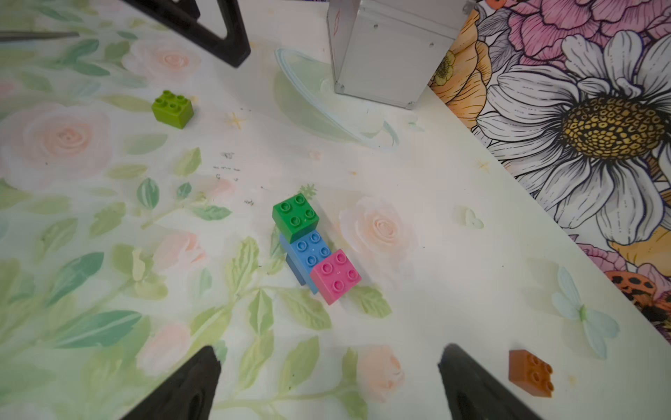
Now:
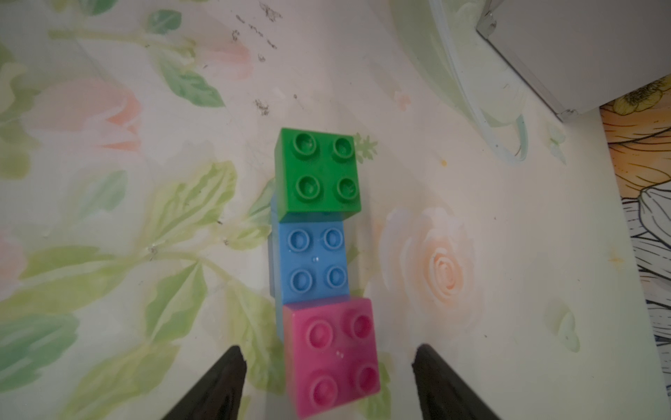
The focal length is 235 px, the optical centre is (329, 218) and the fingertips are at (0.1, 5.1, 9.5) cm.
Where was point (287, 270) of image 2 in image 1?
[303, 260]
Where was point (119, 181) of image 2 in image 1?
[206, 273]
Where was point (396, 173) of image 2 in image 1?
[332, 193]
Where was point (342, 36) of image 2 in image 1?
[268, 143]
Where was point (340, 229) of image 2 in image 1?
[316, 232]
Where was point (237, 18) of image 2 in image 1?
[214, 168]
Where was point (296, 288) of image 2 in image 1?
[310, 264]
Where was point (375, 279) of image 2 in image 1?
[348, 250]
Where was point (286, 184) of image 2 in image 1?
[286, 224]
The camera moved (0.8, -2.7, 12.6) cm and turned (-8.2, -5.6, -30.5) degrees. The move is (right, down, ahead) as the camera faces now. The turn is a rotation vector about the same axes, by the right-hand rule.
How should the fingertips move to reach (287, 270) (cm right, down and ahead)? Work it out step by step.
Same point in image 1: (303, 260)
Lens distortion: small
Corrected for the turn = (303, 260) rotated by (8.2, 5.6, 30.5) degrees = (317, 215)
Shift in y = 215 - 270 = -55 px
Pixels from centre = 215 - 218 = -3 px
Depth = (focal length · move down - pixels from centre · move ahead) / shift = (235 · (-2.7) - (-3) · 12.6) / (-55) = (-634.5 - (-37.8)) / (-55) = -596.7 / (-55) = 10.8 cm
Right of the camera ≈ -1.9 cm
Down from the camera ≈ 2.2 cm
Offset = (right, down, depth) - fingertips = (-1.9, 2.2, 10.8) - (0.1, 5.1, 9.5) = (-2.0, -2.9, 1.3) cm
Between the fingers? no
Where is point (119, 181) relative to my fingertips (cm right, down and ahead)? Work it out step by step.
Same point in image 1: (206, 273)
Lens distortion: small
Corrected for the turn = (206, 273) rotated by (8.2, 5.6, 30.5) degrees = (232, 178)
Shift in x = 232 - 119 = 113 px
Pixels from centre = 232 - 329 = -97 px
Depth = (focal length · move right - pixels from centre · move ahead) / shift = (235 · 0.8 - (-97) · 12.6) / 113 = (188 - (-1222.2)) / 113 = 1410.2 / 113 = 12.5 cm
Right of the camera ≈ -11.2 cm
Down from the camera ≈ -1.8 cm
Offset = (right, down, depth) - fingertips = (-11.2, -1.8, 12.5) - (0.1, 5.1, 9.5) = (-11.3, -6.9, 3.0) cm
Between the fingers? no
